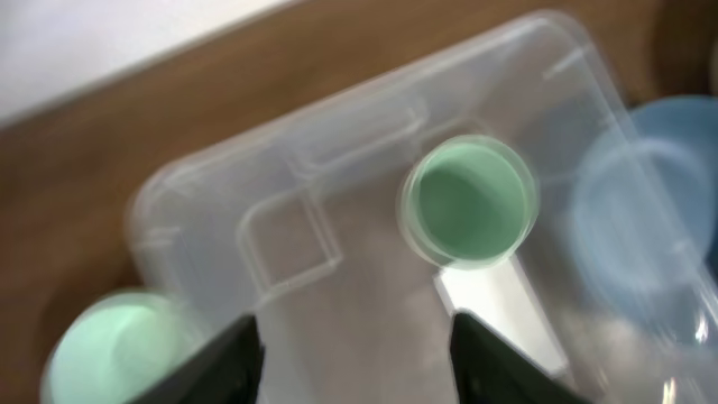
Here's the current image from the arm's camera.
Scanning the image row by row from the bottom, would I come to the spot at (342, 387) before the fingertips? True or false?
True
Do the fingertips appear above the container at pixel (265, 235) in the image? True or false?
False
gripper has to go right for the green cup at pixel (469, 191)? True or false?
True
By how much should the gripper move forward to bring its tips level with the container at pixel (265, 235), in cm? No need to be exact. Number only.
21
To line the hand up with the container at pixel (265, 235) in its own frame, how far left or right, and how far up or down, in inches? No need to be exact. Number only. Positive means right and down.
[-3, 4]
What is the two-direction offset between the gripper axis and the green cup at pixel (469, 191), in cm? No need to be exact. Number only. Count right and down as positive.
[8, 4]
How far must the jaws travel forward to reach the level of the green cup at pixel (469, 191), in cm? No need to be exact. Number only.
17
